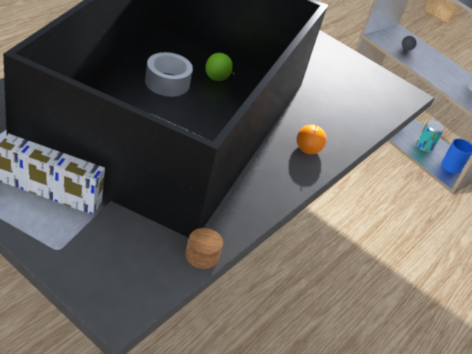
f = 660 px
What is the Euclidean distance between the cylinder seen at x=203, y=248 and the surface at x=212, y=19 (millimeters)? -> 691 millimetres
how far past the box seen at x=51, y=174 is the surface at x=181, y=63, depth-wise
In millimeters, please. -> 363 millimetres
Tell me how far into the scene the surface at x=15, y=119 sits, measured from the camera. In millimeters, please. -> 1184 millimetres
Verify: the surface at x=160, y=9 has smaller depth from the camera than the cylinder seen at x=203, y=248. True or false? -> False
